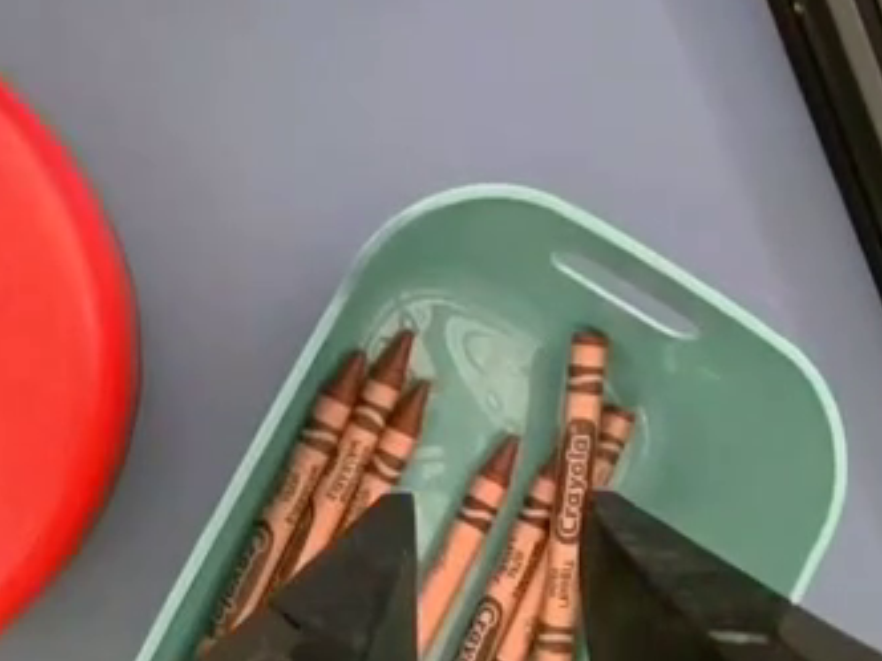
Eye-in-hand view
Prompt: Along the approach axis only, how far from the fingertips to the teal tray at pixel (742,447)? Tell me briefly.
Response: Approx. 2.8 in.

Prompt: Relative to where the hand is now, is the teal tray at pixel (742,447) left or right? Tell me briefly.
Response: Easy: right.

